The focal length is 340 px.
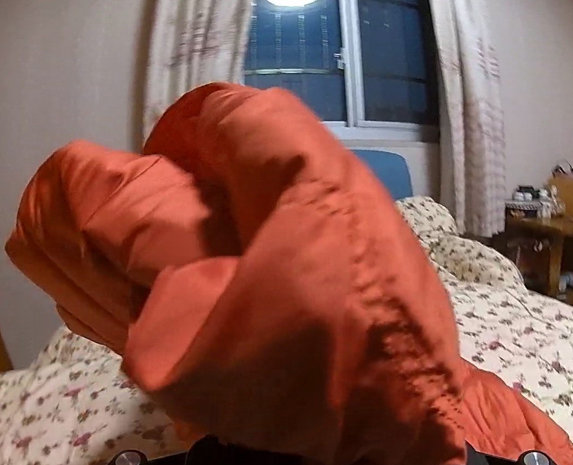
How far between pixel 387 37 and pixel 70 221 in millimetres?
1949

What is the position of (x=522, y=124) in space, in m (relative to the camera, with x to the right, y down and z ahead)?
(1.415, -0.750, 1.677)

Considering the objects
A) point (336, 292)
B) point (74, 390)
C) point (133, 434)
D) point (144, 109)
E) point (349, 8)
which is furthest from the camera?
point (349, 8)

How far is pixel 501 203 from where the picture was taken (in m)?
1.482

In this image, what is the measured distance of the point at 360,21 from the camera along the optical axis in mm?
1557

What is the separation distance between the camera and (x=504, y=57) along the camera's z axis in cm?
159.1

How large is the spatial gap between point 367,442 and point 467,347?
477 millimetres

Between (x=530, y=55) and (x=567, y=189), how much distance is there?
37.25 inches

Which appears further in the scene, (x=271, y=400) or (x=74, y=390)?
(x=74, y=390)

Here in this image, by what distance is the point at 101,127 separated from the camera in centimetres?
129.5

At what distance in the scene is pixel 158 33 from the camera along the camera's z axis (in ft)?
3.701

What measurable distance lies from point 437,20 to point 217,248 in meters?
1.769

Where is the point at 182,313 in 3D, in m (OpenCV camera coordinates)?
(-0.020, 0.015, 0.062)

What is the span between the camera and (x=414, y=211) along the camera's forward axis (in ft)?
4.131

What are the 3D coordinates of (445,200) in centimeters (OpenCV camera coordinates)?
(76.8, -17.6, 153.6)

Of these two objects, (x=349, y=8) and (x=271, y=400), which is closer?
(x=271, y=400)

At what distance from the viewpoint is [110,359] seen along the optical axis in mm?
507

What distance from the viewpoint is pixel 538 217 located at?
1.477 meters

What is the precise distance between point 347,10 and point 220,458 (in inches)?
76.53

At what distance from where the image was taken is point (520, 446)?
0.185m

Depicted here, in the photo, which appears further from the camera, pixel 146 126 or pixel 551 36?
pixel 551 36

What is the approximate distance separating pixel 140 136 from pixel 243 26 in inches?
24.19

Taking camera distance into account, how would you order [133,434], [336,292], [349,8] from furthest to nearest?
[349,8] → [133,434] → [336,292]
